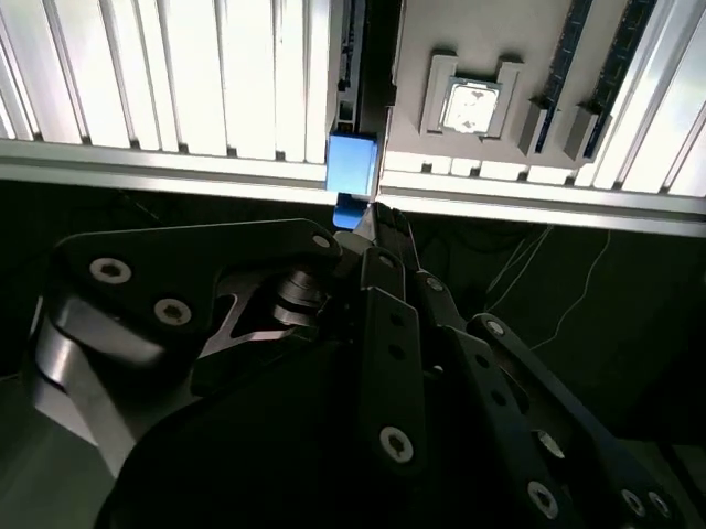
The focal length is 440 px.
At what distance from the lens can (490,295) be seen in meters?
1.497

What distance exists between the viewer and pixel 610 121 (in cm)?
29.8

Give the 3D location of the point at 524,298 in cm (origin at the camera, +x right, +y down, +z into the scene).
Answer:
(59.7, 12.4, 150.4)

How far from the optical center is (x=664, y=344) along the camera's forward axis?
5.319 ft

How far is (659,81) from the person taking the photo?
1.026 ft

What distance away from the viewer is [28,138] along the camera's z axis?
1.159 ft

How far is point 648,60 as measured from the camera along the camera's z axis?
305 mm

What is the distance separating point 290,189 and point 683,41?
0.303m

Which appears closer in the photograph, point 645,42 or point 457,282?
point 645,42

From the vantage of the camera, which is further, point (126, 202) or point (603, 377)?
point (603, 377)

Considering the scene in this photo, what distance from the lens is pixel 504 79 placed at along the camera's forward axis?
30.1cm

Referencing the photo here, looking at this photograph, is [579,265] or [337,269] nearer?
[337,269]

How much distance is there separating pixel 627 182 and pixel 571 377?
1611 mm

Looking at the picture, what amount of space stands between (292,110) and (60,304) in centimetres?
29.3

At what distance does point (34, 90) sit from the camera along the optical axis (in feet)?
1.090

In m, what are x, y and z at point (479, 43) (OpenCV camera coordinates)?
(0.087, -0.149, 0.295)

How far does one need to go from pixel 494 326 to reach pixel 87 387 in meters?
0.098

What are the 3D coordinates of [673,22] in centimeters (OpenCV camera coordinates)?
(21.7, -16.2, 29.2)

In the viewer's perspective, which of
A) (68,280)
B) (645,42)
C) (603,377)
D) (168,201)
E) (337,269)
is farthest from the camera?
(603,377)

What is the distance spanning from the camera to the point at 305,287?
0.365 feet

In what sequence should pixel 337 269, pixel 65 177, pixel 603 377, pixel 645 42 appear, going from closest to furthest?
pixel 337 269, pixel 645 42, pixel 65 177, pixel 603 377

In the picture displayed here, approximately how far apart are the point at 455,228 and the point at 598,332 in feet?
2.409
